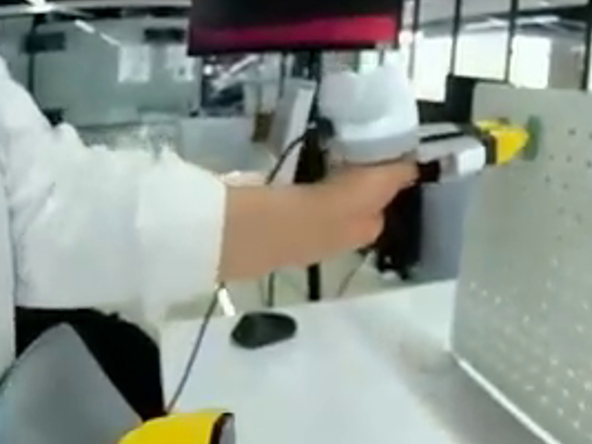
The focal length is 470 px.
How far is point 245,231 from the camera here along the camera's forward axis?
36.1 centimetres

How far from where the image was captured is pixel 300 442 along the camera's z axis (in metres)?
0.470

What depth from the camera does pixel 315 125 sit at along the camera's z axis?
0.393m

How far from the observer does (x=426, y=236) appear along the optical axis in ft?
8.994

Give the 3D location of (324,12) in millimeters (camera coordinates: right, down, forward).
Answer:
(34, -380, 805)

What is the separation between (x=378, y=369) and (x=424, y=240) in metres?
2.277

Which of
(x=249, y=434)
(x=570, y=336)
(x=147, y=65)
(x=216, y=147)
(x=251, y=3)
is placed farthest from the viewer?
(x=147, y=65)

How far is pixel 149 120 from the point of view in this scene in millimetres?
5219

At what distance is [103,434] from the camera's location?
372 millimetres

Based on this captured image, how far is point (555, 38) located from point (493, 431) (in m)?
4.266

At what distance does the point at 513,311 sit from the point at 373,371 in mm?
207

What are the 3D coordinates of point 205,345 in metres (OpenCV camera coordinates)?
(-0.140, 0.175, 0.665)

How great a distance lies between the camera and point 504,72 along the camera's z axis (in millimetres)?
4257

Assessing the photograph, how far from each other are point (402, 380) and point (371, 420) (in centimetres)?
8.9

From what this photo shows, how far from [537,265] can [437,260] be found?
7.537ft

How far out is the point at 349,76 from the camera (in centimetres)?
34.1

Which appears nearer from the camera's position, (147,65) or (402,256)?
(402,256)

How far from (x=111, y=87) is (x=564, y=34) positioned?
4.864m

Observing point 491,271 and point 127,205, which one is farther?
point 491,271

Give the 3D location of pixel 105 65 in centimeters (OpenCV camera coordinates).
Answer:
(-235.8, -171.3, 501.8)

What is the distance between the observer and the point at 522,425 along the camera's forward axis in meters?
0.455

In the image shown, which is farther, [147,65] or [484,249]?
[147,65]

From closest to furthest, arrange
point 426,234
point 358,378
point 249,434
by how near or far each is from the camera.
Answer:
point 249,434, point 358,378, point 426,234
